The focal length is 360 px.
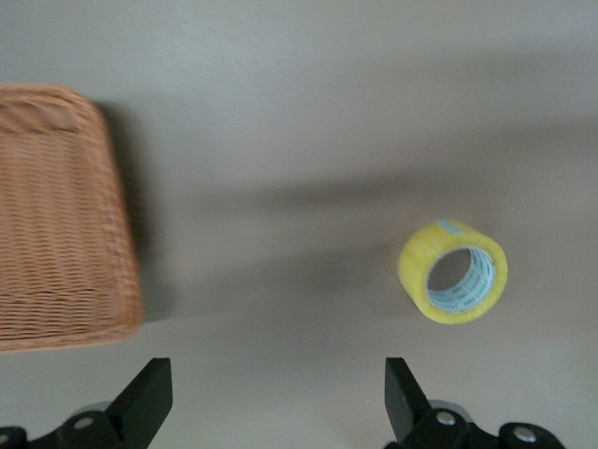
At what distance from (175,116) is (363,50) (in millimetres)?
205

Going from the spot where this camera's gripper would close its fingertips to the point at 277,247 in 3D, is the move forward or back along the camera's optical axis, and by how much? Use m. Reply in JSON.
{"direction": "forward", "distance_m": 0.257}

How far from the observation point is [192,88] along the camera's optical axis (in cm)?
36.4

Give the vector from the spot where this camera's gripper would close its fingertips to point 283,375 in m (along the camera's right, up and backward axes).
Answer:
(-0.014, -0.130, -0.308)

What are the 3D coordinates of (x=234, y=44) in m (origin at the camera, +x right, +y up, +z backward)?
(-0.066, 0.182, -0.356)

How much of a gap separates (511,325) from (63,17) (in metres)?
0.616

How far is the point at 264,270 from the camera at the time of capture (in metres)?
0.428

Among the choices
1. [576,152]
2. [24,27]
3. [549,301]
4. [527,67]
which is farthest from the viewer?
[549,301]

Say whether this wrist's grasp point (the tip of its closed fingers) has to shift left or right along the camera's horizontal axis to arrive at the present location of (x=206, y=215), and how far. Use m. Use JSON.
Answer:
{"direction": "left", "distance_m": 0.095}

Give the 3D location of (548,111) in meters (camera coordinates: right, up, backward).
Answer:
(0.277, 0.131, -0.402)

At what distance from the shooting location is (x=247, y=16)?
350 millimetres

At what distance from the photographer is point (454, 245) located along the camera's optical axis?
380 millimetres

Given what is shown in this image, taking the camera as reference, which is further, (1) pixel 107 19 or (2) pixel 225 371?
(2) pixel 225 371

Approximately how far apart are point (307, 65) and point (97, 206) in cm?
26.4

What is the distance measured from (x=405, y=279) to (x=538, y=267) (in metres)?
0.185

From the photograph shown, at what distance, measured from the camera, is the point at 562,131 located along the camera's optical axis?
1.344 feet

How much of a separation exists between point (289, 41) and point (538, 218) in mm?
357

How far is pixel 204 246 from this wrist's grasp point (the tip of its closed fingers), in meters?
0.270

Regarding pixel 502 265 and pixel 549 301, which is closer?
pixel 502 265

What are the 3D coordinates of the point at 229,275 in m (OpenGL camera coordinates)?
(-0.085, -0.055, -0.425)

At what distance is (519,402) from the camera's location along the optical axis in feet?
1.692

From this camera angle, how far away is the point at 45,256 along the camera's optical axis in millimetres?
391

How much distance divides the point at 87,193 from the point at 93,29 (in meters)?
0.159

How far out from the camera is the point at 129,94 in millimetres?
359

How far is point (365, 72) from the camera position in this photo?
14.77 inches

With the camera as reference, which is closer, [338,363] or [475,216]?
[475,216]

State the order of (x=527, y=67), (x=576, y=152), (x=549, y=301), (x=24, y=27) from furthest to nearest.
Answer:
1. (x=549, y=301)
2. (x=576, y=152)
3. (x=527, y=67)
4. (x=24, y=27)
